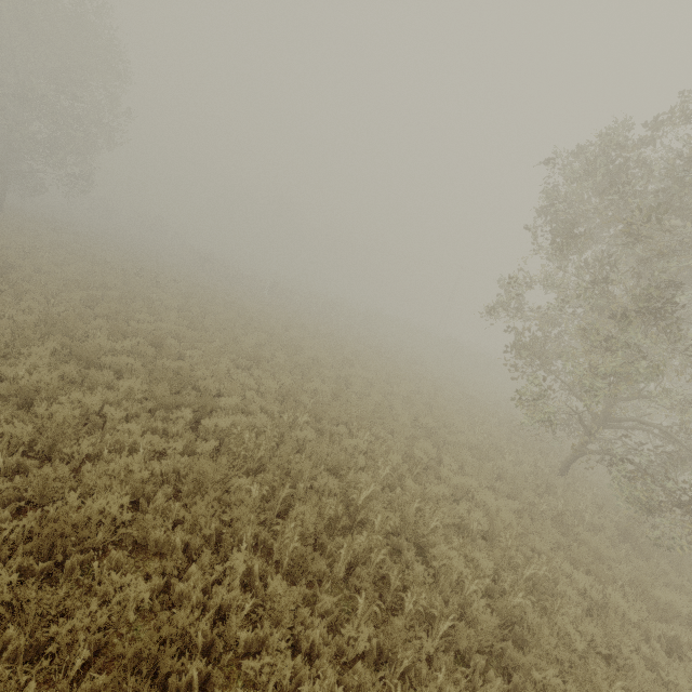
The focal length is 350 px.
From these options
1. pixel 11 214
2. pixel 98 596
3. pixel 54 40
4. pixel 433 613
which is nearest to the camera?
pixel 98 596

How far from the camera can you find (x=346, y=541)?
5.75 m

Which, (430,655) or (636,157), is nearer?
(430,655)

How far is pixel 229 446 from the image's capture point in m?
7.01

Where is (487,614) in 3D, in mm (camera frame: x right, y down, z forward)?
(2077, 3956, 5094)

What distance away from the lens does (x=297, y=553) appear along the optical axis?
5230 millimetres

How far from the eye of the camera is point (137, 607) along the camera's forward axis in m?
4.18

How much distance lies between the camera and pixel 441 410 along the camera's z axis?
15500 mm

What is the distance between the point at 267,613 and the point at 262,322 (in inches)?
669

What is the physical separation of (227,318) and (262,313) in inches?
162

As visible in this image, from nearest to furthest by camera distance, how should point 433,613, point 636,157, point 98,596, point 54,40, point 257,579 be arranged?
1. point 98,596
2. point 257,579
3. point 433,613
4. point 636,157
5. point 54,40

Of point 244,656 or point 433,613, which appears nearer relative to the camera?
point 244,656

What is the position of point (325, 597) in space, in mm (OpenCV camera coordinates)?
(-278, 3491, 4805)

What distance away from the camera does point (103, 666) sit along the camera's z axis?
3.55 metres

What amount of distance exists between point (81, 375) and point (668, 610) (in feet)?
44.0

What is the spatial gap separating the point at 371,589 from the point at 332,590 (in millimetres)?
658

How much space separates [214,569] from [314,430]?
4549 mm

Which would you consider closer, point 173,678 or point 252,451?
point 173,678

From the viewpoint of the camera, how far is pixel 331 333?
23.7m

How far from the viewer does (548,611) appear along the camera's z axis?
225 inches
